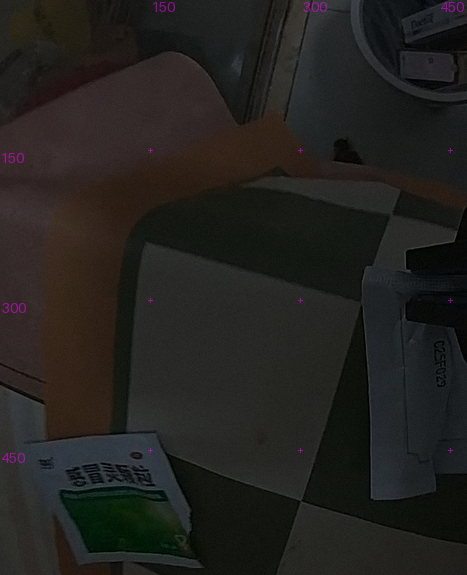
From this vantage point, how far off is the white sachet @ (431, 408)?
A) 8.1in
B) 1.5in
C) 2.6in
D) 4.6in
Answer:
D
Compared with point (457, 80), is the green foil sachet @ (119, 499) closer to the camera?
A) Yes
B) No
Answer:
A
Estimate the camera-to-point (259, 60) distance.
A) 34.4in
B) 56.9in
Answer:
A
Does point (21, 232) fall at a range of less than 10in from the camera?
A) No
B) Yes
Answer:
B
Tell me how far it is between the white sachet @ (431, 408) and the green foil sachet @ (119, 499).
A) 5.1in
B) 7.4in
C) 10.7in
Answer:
A
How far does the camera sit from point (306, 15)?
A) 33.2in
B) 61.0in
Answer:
A
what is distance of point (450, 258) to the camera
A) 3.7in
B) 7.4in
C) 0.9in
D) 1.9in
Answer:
A
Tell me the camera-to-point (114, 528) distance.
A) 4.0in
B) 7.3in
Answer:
B
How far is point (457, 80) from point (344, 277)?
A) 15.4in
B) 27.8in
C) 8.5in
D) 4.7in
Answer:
B
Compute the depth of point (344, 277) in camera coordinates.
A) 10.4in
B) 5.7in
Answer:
B
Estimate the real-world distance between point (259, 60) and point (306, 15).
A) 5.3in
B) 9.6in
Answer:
A
